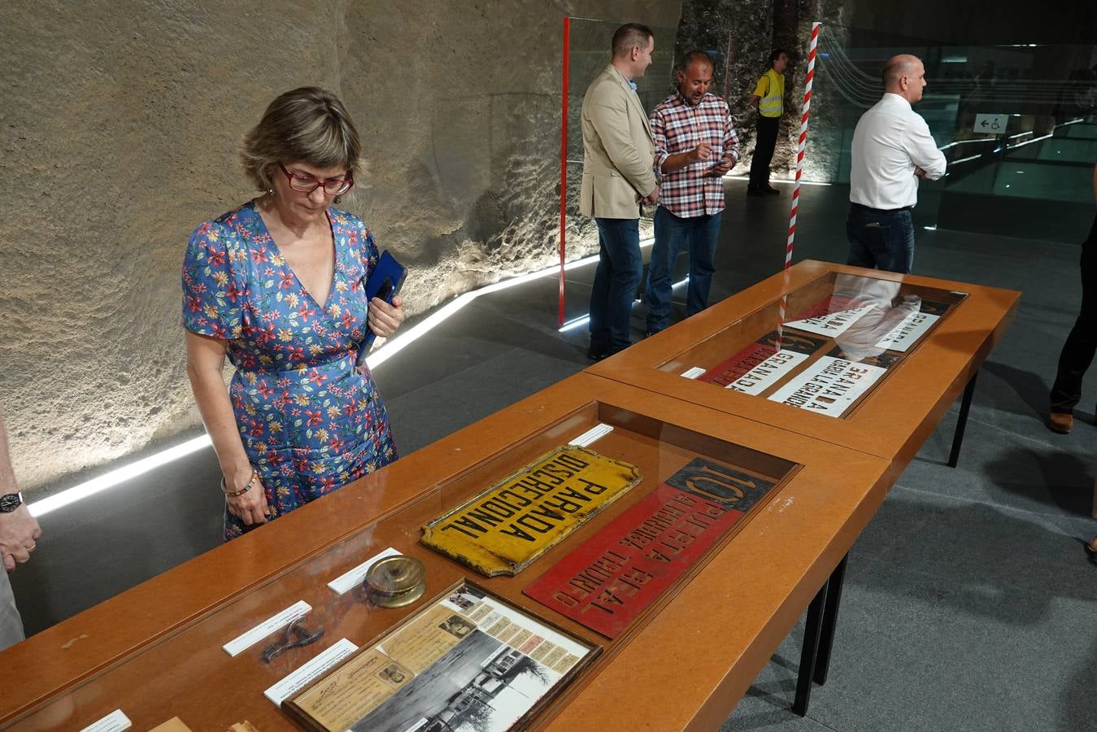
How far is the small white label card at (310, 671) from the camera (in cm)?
107.1
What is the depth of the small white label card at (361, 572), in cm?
126.4
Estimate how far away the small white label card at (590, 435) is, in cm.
180.7
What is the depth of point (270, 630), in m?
1.15
